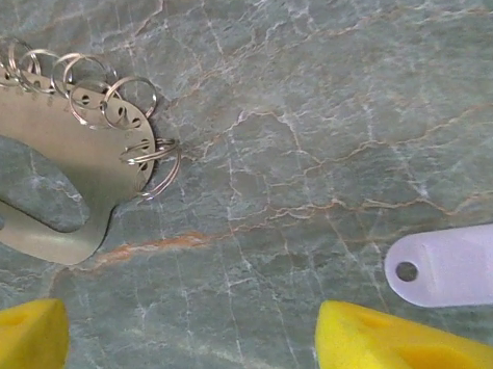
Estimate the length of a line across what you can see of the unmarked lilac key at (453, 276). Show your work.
Actual size ≈ 2.2 cm
Edge pixels: (451, 229), (455, 306)
Apparent size = sqrt((455 - 451)^2 + (306 - 229)^2) = 77 px
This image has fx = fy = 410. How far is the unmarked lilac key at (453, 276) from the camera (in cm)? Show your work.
Distance from the camera = focal length * actual size / apparent size = 410 * 2.2 / 77 = 11.7 cm
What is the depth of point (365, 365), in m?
0.069
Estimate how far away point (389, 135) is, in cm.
12.8
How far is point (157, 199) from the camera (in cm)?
16.2
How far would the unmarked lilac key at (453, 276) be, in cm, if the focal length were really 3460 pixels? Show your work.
Distance from the camera = focal length * actual size / apparent size = 3460 * 2.2 / 77 = 98.9 cm
